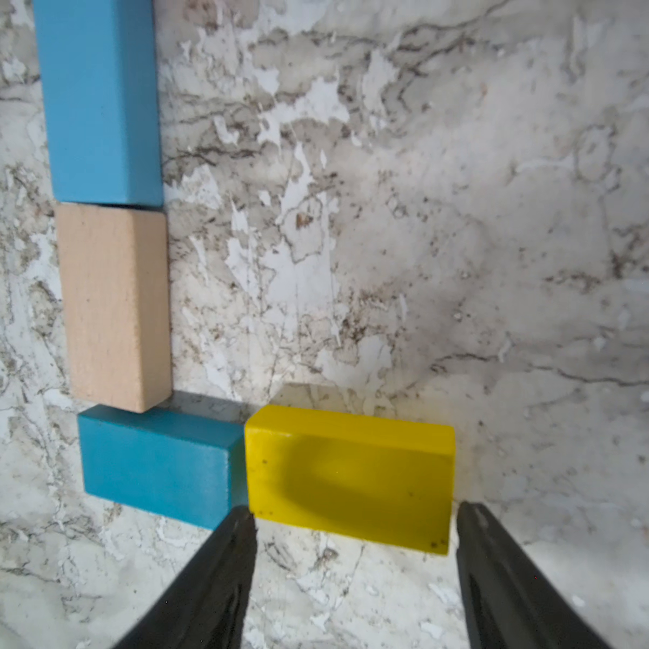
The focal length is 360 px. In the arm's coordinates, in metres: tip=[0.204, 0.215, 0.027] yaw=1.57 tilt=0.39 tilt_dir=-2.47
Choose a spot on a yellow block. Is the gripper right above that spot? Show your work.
Yellow block: pixel (349, 477)
Going straight down, the gripper lands at: (350, 528)
Error right in the picture ≈ 0.000 m
Error up in the picture ≈ 0.014 m
Picture right, in the arm's axes = (cos(yaw), sin(yaw)) = (cos(1.57), sin(1.57)) = (0.001, 1.000)
Picture up, in the arm's axes = (-sin(yaw), cos(yaw)) = (-1.000, 0.001)
Move = error right × picture right + error up × picture up = 0.000 × (0.001, 1.000) + 0.014 × (-1.000, 0.001) = (-0.014, 0.000) m
Goal = tip + move = (0.204, 0.215) + (-0.014, 0.000) = (0.190, 0.215) m
Length of the move = √((-0.014)² + 0.000²) = 0.014 m
Lined up (within 0.02 m)? 0.014 < 0.02, so yes
